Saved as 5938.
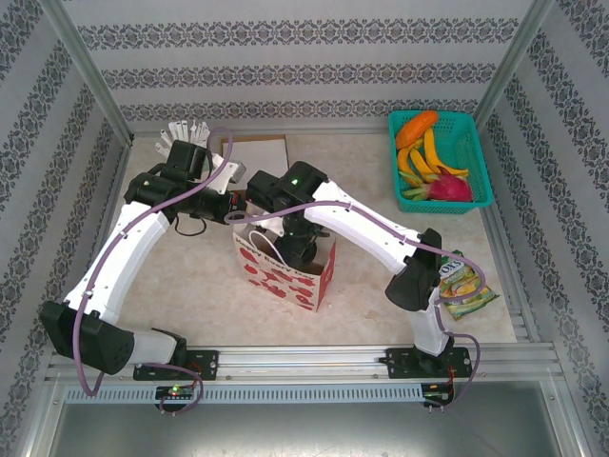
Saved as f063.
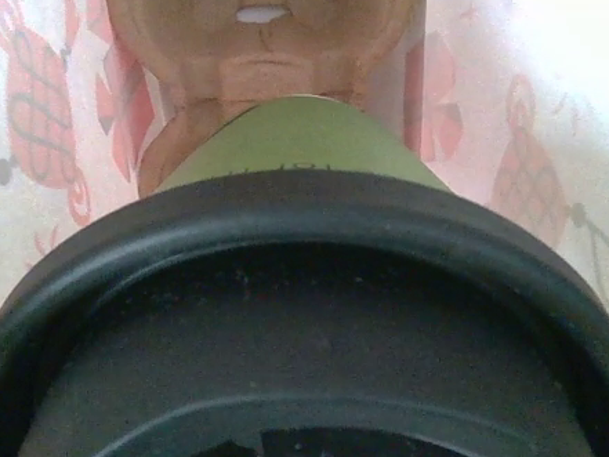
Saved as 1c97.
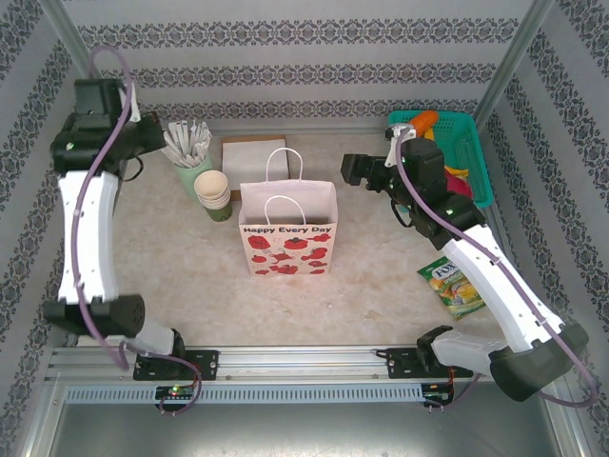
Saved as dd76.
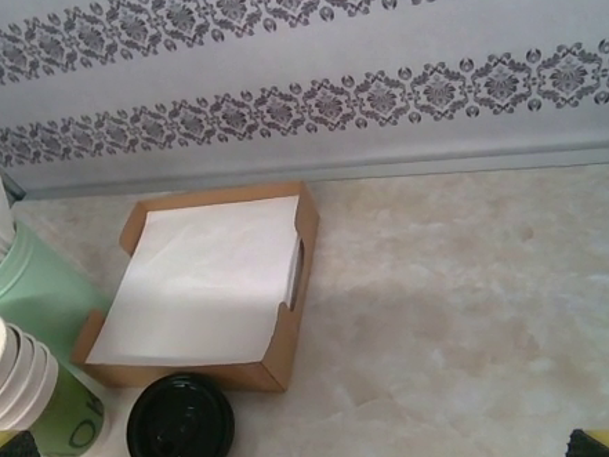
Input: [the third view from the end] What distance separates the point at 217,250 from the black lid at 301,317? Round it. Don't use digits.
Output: One centimetre
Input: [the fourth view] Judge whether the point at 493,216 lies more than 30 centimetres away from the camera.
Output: Yes
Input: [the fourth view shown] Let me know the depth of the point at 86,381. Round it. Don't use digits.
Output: Fifty-five centimetres
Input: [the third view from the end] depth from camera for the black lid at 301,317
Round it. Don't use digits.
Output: Five centimetres
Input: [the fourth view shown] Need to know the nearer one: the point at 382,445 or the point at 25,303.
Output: The point at 382,445
